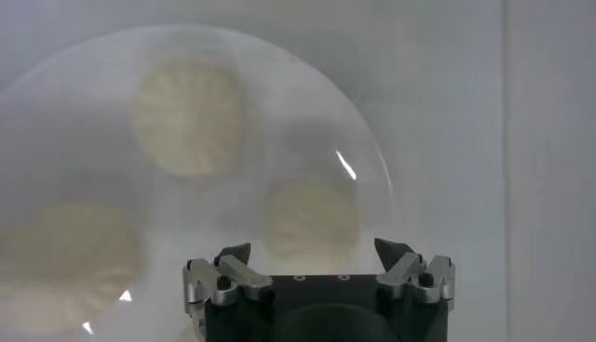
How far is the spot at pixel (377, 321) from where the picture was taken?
Maybe 5.2 inches.
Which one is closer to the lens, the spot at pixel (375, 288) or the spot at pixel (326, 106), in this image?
The spot at pixel (375, 288).
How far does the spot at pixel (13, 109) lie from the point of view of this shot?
Somewhere near 7.4 inches.
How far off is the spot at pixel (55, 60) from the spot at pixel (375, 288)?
The distance is about 9.4 inches.
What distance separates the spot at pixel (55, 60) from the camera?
Its depth is about 7.7 inches.
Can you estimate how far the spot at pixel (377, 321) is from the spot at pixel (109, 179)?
roughly 7.8 inches
